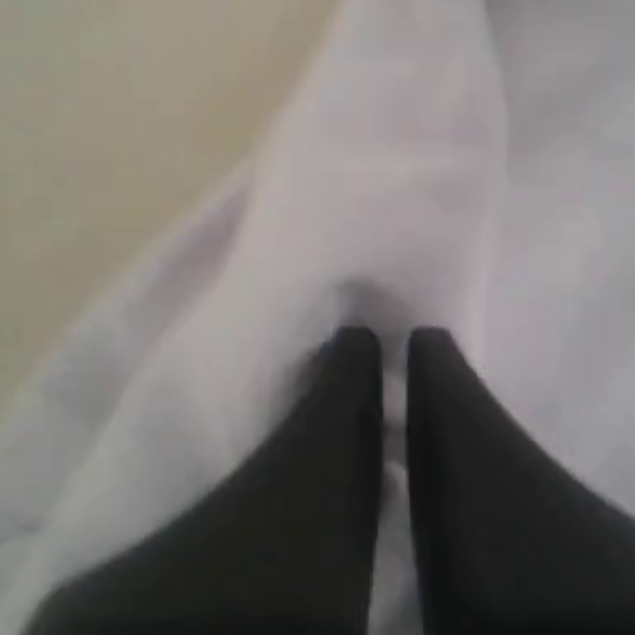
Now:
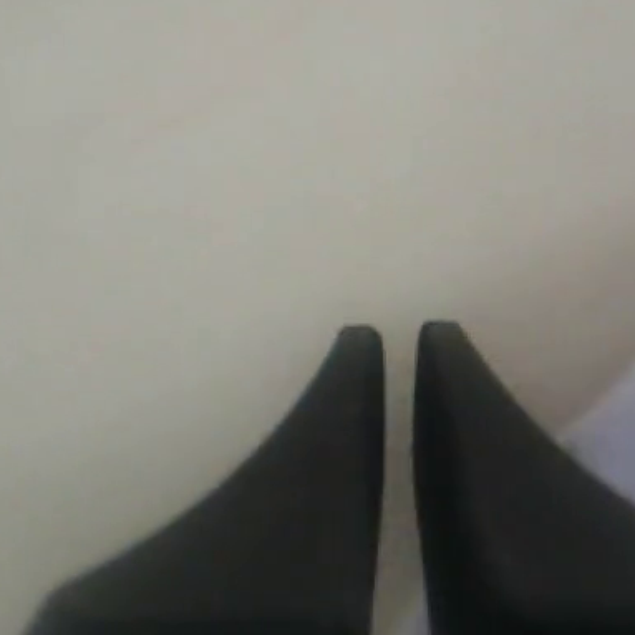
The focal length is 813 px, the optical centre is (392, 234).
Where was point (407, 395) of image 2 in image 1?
on the gripper
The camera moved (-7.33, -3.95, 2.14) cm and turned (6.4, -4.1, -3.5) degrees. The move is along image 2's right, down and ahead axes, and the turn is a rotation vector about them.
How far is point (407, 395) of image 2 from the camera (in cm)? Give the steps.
Same point in image 1: it moves with the camera, so can't triangulate
Estimated depth ≈ 9.7 cm
